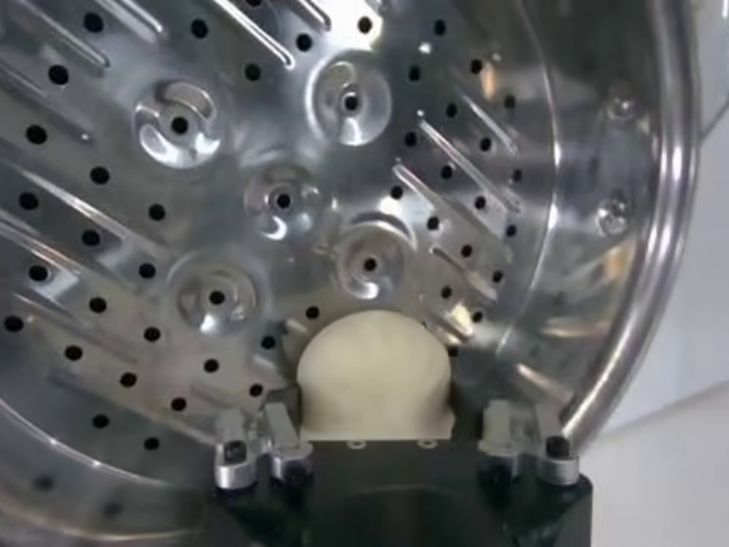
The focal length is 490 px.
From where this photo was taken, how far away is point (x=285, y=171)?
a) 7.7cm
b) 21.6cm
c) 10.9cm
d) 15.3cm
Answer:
b)
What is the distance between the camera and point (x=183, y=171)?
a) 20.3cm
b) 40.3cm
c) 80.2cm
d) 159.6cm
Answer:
a)
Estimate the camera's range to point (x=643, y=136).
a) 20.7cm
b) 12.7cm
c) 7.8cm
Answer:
a)
